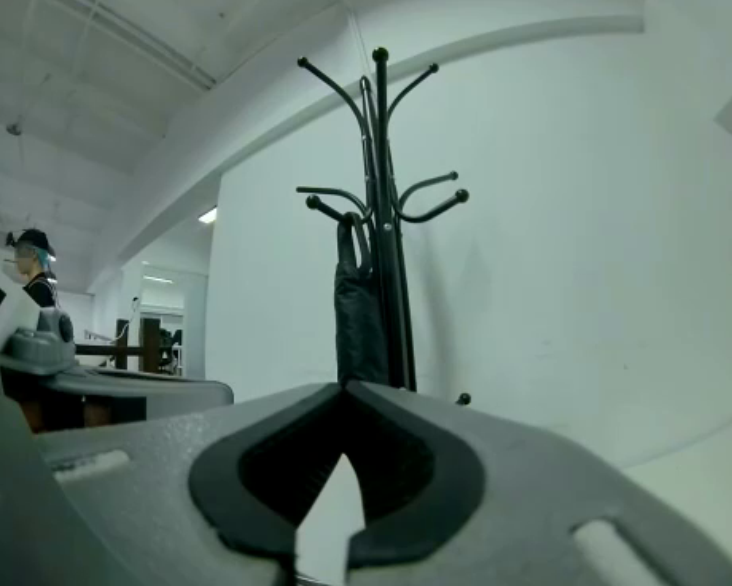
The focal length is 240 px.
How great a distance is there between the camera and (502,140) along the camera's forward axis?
631 millimetres

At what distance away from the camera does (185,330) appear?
10.347ft

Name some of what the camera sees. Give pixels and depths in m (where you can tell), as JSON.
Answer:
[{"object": "umbrella", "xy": [360, 308]}, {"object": "rack", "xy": [385, 204], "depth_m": 0.384}]

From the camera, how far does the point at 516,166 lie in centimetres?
60.8

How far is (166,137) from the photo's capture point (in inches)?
85.06

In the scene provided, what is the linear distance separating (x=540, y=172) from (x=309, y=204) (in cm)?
68.8

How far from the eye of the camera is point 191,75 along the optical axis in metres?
1.500

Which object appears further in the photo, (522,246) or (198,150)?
(198,150)

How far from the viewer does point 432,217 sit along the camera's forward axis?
15.53 inches

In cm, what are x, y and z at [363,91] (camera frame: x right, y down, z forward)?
(0.3, -48.0, 45.7)

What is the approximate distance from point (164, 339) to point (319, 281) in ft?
13.351

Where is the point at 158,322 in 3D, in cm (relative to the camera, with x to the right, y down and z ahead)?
(-211.3, 37.2, 197.5)

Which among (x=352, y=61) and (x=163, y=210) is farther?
(x=163, y=210)

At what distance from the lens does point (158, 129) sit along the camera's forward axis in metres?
2.148

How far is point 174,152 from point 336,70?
221.6cm

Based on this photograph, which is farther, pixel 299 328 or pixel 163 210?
pixel 163 210

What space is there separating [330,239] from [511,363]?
0.693 meters

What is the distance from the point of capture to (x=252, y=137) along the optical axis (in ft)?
3.796
